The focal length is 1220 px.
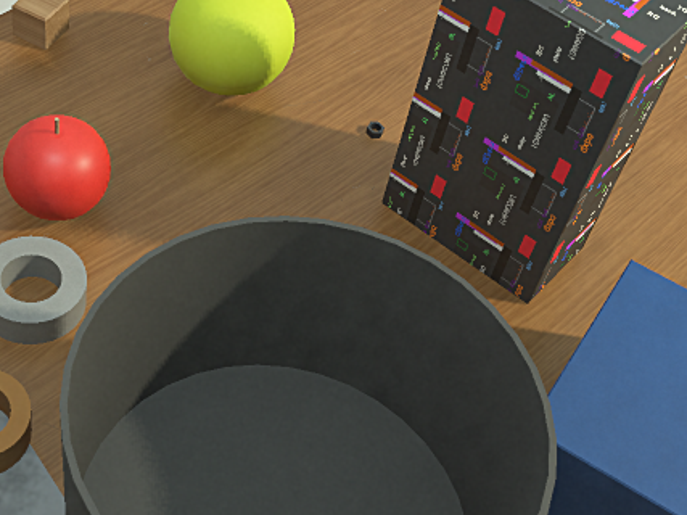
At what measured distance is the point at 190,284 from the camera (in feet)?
1.847

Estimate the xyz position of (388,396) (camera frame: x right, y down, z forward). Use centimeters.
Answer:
(2.2, 7.1, 62.7)

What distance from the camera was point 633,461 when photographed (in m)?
0.560

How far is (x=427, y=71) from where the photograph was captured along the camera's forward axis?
25.50 inches

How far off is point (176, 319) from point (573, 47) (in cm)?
22.5

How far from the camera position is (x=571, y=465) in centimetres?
56.2

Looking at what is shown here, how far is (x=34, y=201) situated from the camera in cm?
64.6

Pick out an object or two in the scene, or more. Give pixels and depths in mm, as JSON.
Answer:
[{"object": "pot", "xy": [298, 443], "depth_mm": 610}, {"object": "box", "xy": [531, 98], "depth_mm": 615}]

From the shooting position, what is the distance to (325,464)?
1.985 ft

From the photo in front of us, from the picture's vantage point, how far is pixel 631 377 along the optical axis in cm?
59.1

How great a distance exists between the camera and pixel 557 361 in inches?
26.69

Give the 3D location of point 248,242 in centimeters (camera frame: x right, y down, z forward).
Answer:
(-4.4, -0.7, 55.9)
